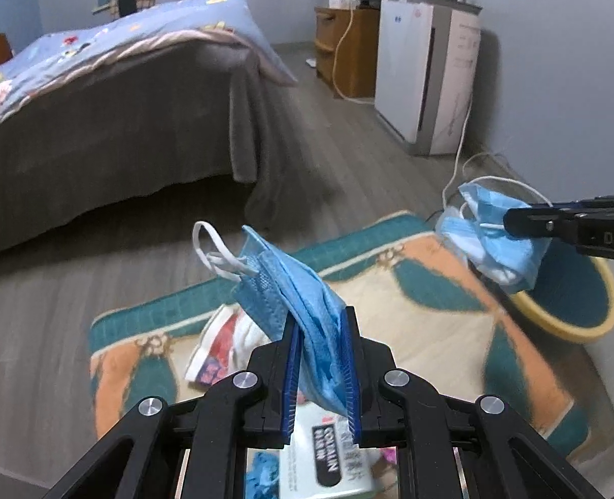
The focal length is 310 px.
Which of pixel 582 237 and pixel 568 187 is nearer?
pixel 582 237

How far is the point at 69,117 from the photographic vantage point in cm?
55.5

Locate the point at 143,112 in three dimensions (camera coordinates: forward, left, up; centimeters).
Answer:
(60.0, 38.2, 31.1)

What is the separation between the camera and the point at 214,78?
576 millimetres

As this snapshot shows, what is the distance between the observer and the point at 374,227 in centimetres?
45.3

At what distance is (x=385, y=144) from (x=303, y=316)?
115.0cm

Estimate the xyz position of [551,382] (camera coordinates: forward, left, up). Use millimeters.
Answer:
(261, -287, -162)

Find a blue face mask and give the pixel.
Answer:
(292, 294)

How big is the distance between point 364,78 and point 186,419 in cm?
168.6

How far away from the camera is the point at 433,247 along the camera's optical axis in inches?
16.71

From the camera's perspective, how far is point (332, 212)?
0.85 metres

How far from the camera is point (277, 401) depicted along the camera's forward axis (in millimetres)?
74

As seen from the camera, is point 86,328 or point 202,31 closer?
point 202,31

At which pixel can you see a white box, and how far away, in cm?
(328, 461), 20.6 cm

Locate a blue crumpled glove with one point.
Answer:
(264, 492)

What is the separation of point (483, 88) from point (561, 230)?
108.3 centimetres

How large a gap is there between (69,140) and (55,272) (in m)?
0.40

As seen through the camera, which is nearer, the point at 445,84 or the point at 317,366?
the point at 317,366

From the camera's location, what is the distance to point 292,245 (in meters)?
0.77

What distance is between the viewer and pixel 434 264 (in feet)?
1.32
